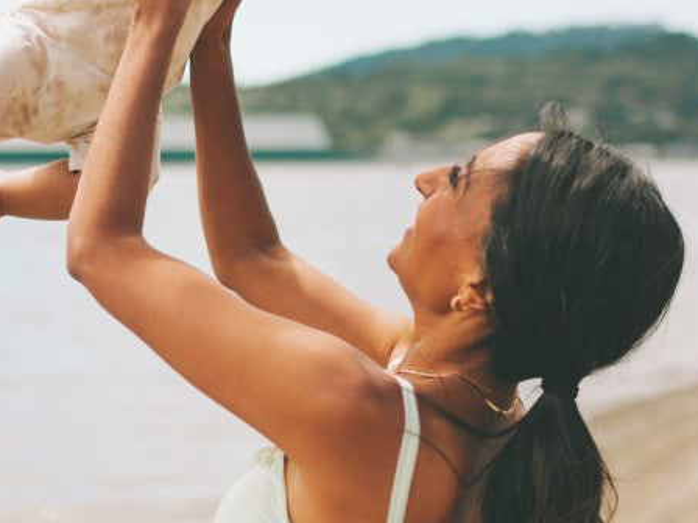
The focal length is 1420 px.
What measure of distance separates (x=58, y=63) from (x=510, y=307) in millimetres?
916

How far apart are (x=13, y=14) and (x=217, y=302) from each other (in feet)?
2.81

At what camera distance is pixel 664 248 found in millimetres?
2112

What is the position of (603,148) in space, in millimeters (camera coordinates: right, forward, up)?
(372, 2122, 167)

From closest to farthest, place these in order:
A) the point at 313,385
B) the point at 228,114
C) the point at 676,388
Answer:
1. the point at 313,385
2. the point at 228,114
3. the point at 676,388

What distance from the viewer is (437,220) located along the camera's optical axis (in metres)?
2.09

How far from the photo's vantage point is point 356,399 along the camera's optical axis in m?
1.90

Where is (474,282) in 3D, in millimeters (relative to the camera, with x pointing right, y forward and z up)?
(179, 2077, -29)

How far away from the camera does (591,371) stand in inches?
86.7

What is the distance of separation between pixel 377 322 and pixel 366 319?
2 cm

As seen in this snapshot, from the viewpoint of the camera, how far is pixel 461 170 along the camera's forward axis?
6.89 ft

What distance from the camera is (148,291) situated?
192 cm

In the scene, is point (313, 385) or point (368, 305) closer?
point (313, 385)

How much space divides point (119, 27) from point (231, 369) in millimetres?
809

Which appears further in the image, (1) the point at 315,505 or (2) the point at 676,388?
(2) the point at 676,388

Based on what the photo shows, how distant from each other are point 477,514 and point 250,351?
0.45m

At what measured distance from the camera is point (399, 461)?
1.96 metres

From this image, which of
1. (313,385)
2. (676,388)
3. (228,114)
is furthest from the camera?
(676,388)

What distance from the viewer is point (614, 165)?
2094 mm

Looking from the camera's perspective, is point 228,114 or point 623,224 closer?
point 623,224

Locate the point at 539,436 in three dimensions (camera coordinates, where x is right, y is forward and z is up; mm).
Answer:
(271, 2099, -250)

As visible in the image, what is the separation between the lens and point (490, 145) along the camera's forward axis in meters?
2.15

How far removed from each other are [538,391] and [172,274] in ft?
2.02
